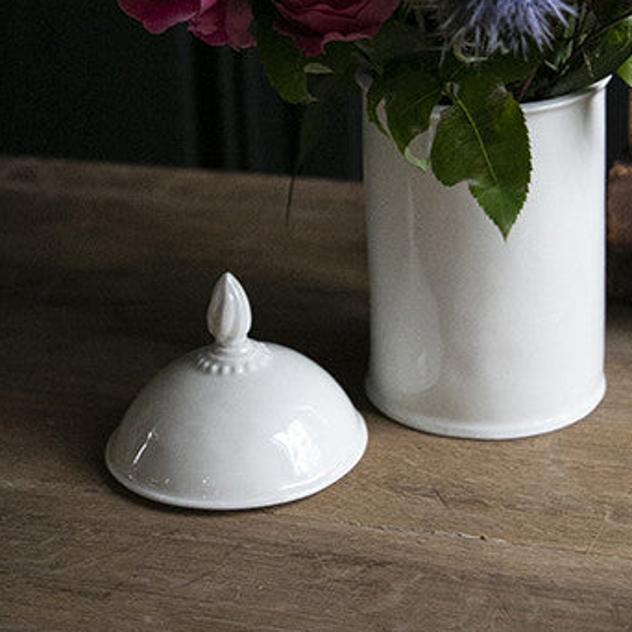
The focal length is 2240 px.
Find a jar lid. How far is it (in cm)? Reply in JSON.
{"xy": [235, 422], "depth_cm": 92.8}
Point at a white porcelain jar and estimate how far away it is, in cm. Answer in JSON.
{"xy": [490, 289], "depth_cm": 96.6}
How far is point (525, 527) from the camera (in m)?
0.91
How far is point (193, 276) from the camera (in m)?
1.17
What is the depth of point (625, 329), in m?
1.09
